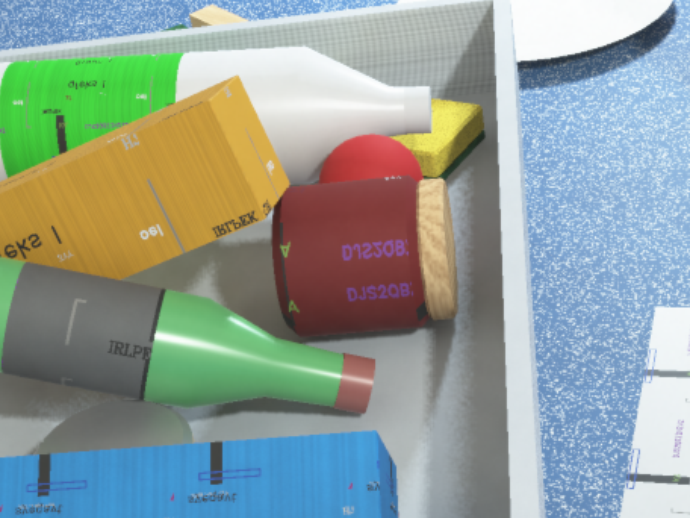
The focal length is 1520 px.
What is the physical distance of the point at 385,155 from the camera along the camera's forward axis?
0.916 meters

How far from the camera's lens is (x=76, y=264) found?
0.826m

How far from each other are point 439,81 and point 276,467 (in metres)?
0.506

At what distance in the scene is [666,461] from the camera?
75.5cm

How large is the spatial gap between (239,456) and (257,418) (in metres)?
0.163

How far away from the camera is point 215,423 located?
830mm

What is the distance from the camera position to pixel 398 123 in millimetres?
961

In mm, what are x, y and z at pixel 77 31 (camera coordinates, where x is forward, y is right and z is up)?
(1332, -235, 200)

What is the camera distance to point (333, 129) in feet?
3.107

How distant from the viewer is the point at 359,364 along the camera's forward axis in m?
0.802

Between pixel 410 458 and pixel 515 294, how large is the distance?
10.0 cm

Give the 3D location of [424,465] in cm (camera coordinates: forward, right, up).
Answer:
(77.5, 4.0, -10.5)

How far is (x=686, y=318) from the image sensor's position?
2.788 feet
